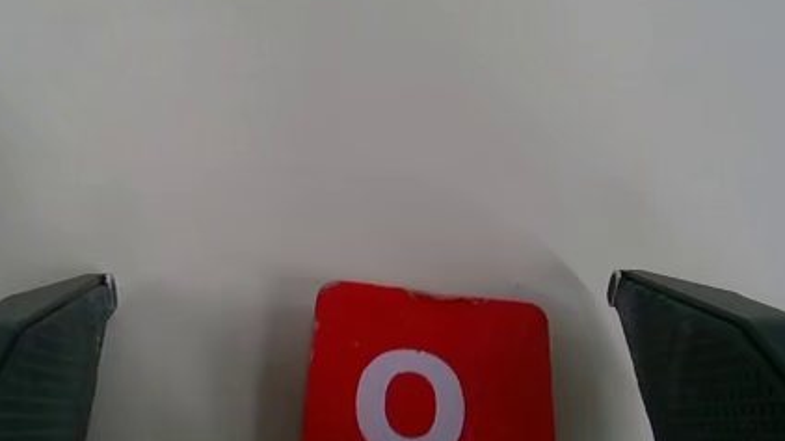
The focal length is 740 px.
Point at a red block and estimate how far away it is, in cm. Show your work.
Position in the image: (428, 419)
Endpoints: (305, 404), (553, 431)
Span in pixels = √((553 - 305)² + (431 - 404)²) = 249 px
Physical span ≈ 3.2 cm
Distance from the camera = focal length · physical span / span in pixels = 740 · 3.2 / 249 = 9.5 cm
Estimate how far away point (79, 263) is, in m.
0.103
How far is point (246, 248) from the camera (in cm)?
10.9
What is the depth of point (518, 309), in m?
0.098
